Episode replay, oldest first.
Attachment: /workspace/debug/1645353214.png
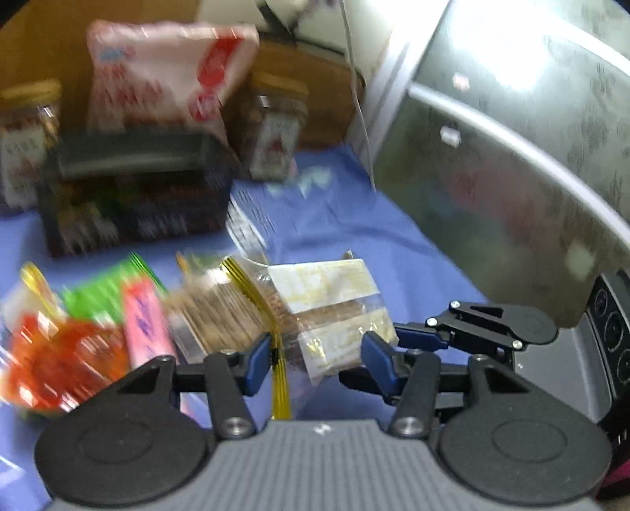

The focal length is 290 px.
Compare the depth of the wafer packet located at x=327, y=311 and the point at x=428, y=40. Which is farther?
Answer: The point at x=428, y=40
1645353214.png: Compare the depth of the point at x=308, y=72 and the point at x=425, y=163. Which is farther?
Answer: The point at x=425, y=163
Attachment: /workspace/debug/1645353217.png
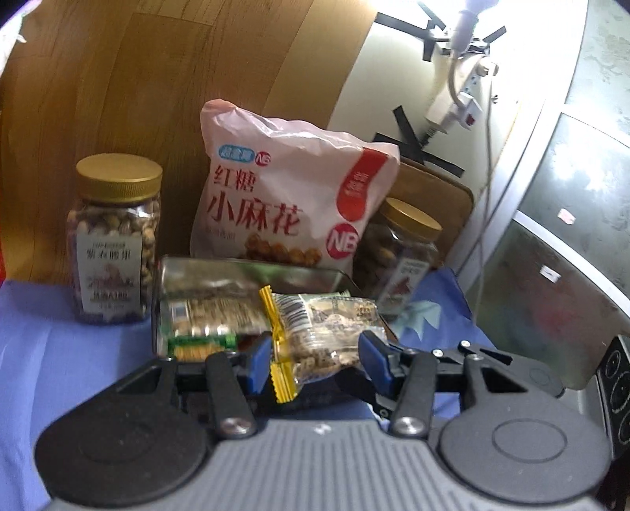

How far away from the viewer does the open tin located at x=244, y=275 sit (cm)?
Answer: 28.0 cm
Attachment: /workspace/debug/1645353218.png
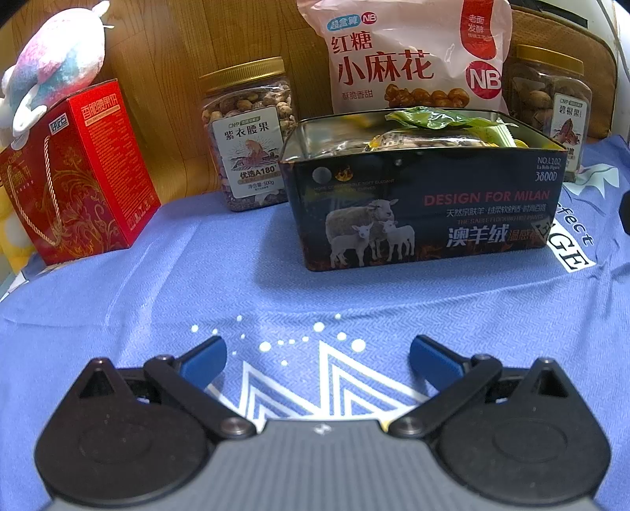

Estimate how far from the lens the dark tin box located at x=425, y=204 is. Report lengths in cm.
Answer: 17.3 cm
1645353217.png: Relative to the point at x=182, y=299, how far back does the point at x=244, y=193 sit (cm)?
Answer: 6.5 cm
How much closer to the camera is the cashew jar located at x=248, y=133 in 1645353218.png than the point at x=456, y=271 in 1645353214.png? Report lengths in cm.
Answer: 18.1 cm
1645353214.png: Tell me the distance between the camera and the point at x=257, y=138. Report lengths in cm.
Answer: 38.8 cm
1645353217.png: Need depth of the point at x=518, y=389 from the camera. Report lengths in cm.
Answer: 7.0 cm
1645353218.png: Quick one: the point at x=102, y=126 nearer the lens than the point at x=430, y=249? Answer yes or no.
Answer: No
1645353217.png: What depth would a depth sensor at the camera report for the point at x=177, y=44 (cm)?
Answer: 19.9 cm
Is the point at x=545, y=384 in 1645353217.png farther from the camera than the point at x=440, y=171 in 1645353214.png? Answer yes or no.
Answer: No
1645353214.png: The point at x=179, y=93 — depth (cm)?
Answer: 28.9 cm
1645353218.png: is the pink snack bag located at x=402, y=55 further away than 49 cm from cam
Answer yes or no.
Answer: No
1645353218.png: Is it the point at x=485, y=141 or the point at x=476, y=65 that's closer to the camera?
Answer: The point at x=485, y=141
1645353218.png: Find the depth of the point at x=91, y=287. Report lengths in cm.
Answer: 23.3 cm
